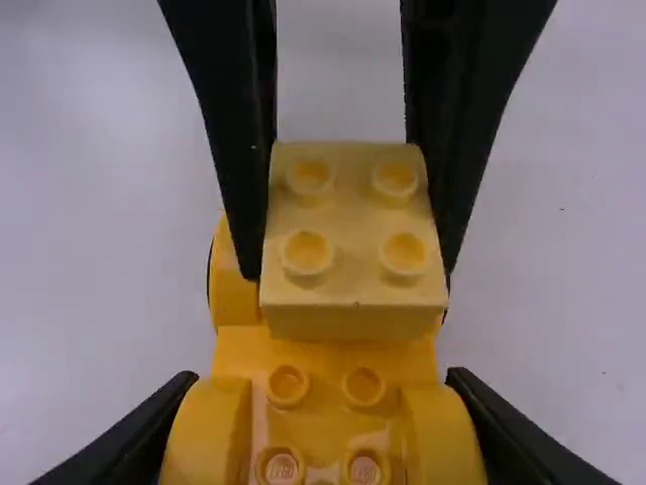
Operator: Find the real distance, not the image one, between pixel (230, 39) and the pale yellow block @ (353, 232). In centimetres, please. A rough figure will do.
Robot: Straight line: 4cm.
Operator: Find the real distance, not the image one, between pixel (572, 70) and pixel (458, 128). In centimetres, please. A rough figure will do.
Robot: Straight line: 19cm.
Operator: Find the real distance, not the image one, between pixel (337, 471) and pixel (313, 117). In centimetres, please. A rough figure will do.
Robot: Straight line: 14cm.
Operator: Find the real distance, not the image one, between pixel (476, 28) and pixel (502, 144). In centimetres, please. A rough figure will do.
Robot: Straight line: 12cm.
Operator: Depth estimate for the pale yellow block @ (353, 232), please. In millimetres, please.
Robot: Somewhere near 75mm.
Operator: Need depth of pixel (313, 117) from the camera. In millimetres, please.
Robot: It's 177mm away.
